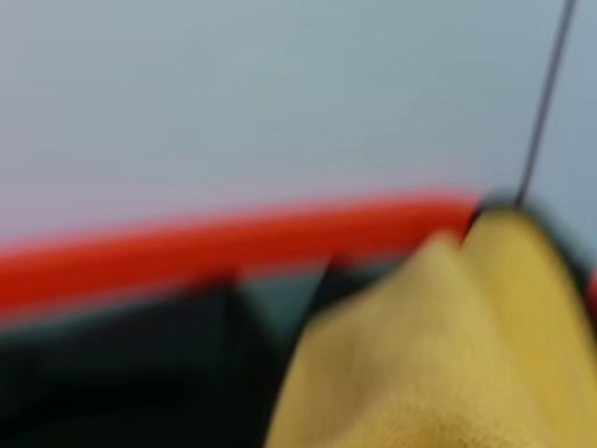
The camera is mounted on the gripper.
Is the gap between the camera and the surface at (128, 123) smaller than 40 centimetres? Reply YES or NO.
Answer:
YES
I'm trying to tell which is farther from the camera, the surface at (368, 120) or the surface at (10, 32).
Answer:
The surface at (368, 120)
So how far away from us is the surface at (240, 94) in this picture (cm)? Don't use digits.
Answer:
Thirty centimetres
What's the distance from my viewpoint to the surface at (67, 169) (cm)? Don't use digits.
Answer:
Twenty-nine centimetres
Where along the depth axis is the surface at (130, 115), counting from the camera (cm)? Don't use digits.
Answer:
Twenty-nine centimetres
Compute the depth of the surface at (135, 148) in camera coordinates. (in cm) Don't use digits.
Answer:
Twenty-nine centimetres
